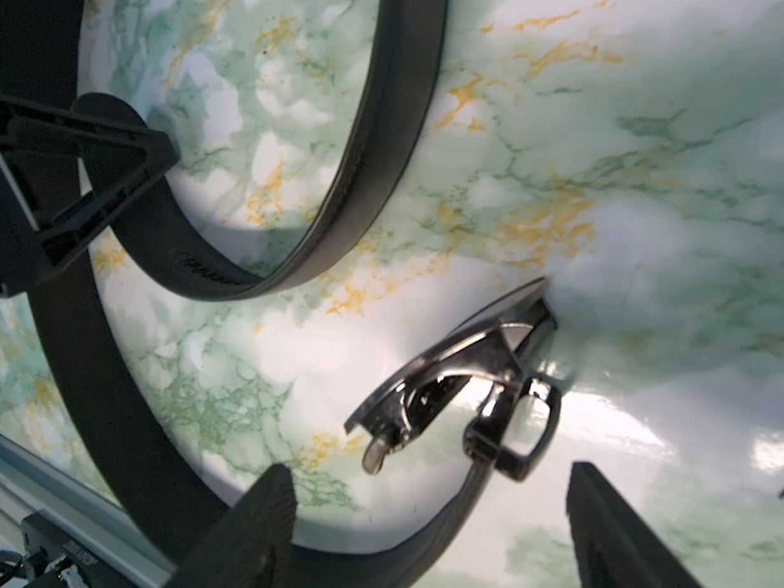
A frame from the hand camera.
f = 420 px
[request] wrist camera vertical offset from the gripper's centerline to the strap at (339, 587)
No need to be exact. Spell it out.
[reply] down one hundred two millimetres
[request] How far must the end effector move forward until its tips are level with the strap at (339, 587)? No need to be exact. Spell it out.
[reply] thirty-two millimetres
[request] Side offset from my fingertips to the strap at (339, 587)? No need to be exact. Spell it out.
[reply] left thirty-two millimetres
